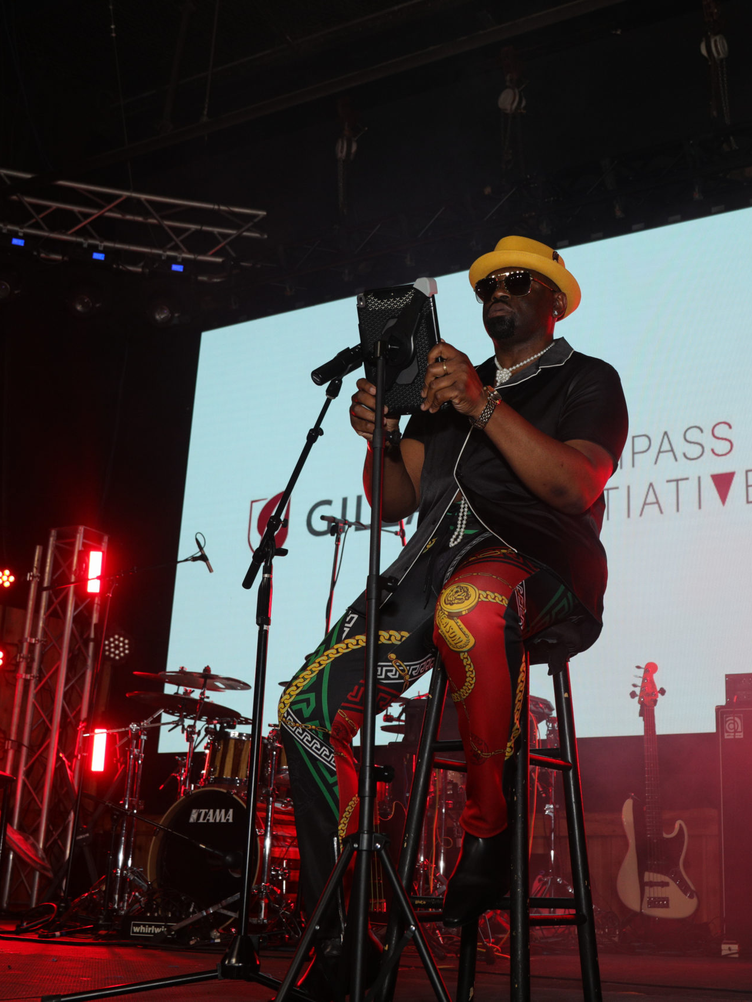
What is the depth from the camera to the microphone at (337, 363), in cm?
179.8
